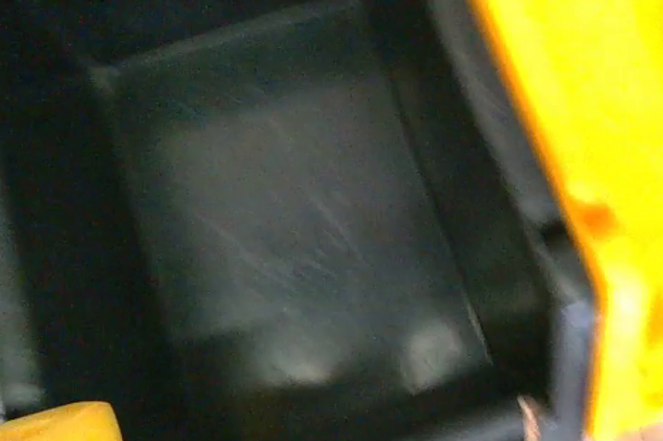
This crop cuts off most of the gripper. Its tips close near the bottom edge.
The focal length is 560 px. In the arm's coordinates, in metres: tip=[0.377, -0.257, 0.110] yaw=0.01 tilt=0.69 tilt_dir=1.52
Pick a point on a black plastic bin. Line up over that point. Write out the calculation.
Black plastic bin: at (261, 234)
Where the gripper would land: (377, 391)
Offset right in the picture ~ -0.039 m
Offset up in the picture ~ 0.052 m
Picture right, in the arm's axes = (cos(yaw), sin(yaw)) = (cos(0.01), sin(0.01)) = (1.000, 0.010)
Picture up, in the arm's axes = (-sin(yaw), cos(yaw)) = (-0.010, 1.000)
Move = offset right * picture right + offset up * picture up = -0.039 * (1.000, 0.010) + 0.052 * (-0.010, 1.000) = (-0.040, 0.052) m
New position = tip + move = (0.377, -0.257) + (-0.040, 0.052) = (0.337, -0.205) m
Distance to move = sqrt((-0.040)**2 + 0.052**2) = 0.066 m
Lined up to begin with (within 0.02 m)? 0.066 >= 0.02, so no
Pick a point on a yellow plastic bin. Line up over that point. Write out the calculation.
Yellow plastic bin: at (656, 14)
Where the gripper would land: (377, 391)
Offset right in the picture ~ 0.108 m
Offset up in the picture ~ 0.137 m
Picture right, in the arm's axes = (cos(yaw), sin(yaw)) = (cos(0.01), sin(0.01)) = (1.000, 0.010)
Picture up, in the arm's axes = (-sin(yaw), cos(yaw)) = (-0.010, 1.000)
Move = offset right * picture right + offset up * picture up = 0.108 * (1.000, 0.010) + 0.137 * (-0.010, 1.000) = (0.107, 0.138) m
New position = tip + move = (0.377, -0.257) + (0.107, 0.138) = (0.484, -0.119) m
Distance to move = sqrt(0.107**2 + 0.138**2) = 0.175 m
Lined up to begin with (within 0.02 m)? 0.175 >= 0.02, so no
